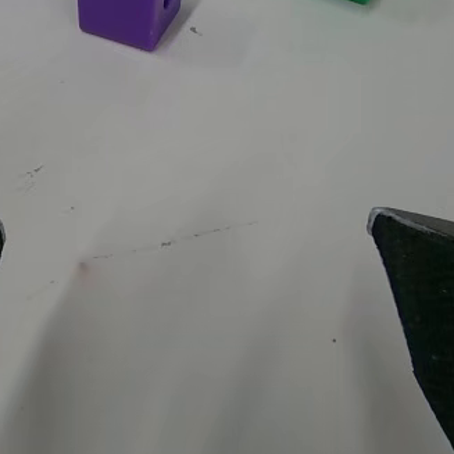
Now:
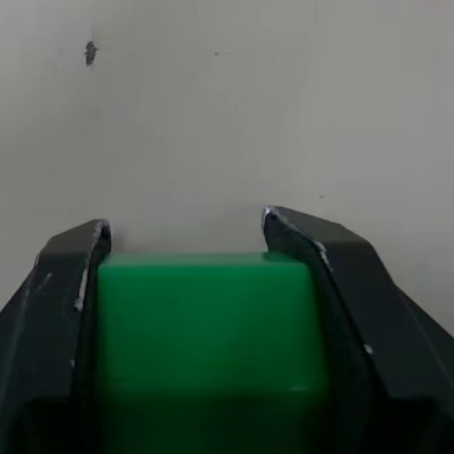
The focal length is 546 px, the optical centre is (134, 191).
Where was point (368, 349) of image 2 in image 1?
on the gripper
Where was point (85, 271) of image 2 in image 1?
on the gripper
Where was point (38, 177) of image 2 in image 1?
out of view
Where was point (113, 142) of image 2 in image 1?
out of view
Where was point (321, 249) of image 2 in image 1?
on the gripper
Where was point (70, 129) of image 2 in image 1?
out of view
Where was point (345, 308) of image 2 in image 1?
on the gripper
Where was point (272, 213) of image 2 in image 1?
on the gripper
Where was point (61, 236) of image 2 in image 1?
on the gripper
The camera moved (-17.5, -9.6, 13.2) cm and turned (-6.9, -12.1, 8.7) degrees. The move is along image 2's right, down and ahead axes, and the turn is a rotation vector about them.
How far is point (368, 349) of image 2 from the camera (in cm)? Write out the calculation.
Match in image 1: it moves with the camera, so can't triangulate
Depth by eye ≈ 5.8 cm
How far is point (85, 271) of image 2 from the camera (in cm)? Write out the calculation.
Match in image 1: it moves with the camera, so can't triangulate
Depth by eye ≈ 7.1 cm
